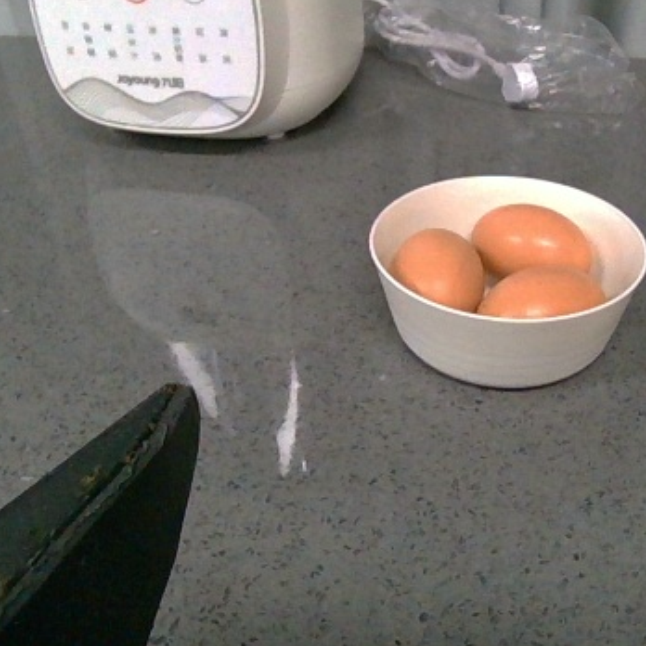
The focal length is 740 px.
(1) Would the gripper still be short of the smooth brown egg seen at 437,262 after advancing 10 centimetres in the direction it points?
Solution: Yes.
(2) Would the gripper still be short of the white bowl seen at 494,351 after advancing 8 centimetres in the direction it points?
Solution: Yes.
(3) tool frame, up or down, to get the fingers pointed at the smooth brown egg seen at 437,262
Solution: In the end effector's frame, pointing straight at the smooth brown egg seen at 437,262 requires the gripper to move down.
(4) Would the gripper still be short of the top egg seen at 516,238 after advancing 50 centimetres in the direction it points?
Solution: No.
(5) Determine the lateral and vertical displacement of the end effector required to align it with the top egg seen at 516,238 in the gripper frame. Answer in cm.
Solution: To center the top egg seen at 516,238 on the tool axis, the gripper moves 3.3 centimetres to the right and 10.0 centimetres down.
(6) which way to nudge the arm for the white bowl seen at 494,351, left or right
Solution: I'm going with right.
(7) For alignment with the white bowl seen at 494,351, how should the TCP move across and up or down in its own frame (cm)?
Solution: The alignment correction needed for the white bowl seen at 494,351 in the gripper's own frame is 1.8 centimetres to the right and 11.0 centimetres down.
